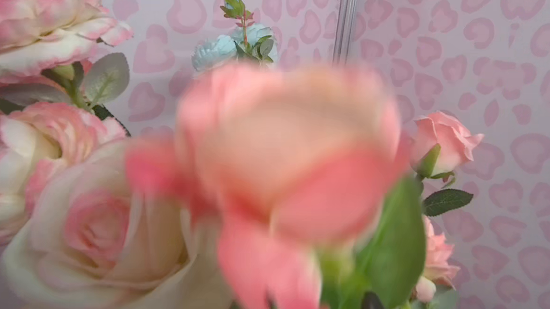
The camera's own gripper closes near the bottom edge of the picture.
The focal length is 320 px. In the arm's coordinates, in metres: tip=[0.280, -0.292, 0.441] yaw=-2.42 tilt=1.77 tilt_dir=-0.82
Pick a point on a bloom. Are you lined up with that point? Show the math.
Bloom: pixel (15, 15)
Where the gripper would land if it went straight down: (316, 306)
Error right in the image ≈ -0.127 m
Error up in the image ≈ 0.051 m
Image right, in the arm's axes = (cos(yaw), sin(yaw)) = (cos(-2.42), sin(-2.42)) = (-0.751, -0.661)
Image up, in the arm's axes = (-sin(yaw), cos(yaw)) = (0.661, -0.751)
Move = error right × image right + error up × image up = -0.127 × (-0.751, -0.661) + 0.051 × (0.661, -0.751) = (0.129, 0.046) m
Target = tip + move = (0.280, -0.292) + (0.129, 0.046) = (0.409, -0.246) m
Length of the move = √(0.129² + 0.046²) = 0.137 m
Lined up (within 0.02 m)? 0.137 ≥ 0.02, so no
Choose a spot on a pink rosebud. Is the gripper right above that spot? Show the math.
Pink rosebud: pixel (441, 129)
Where the gripper would land if it went straight down: (316, 306)
Error right in the image ≈ 0.113 m
Error up in the image ≈ 0.198 m
Image right, in the arm's axes = (cos(yaw), sin(yaw)) = (cos(-2.42), sin(-2.42)) = (-0.751, -0.661)
Image up, in the arm's axes = (-sin(yaw), cos(yaw)) = (0.661, -0.751)
Move = error right × image right + error up × image up = 0.113 × (-0.751, -0.661) + 0.198 × (0.661, -0.751) = (0.046, -0.223) m
Target = tip + move = (0.280, -0.292) + (0.046, -0.223) = (0.326, -0.515) m
Length of the move = √(0.046² + (-0.223)²) = 0.228 m
Lined up (within 0.02 m)? 0.228 ≥ 0.02, so no
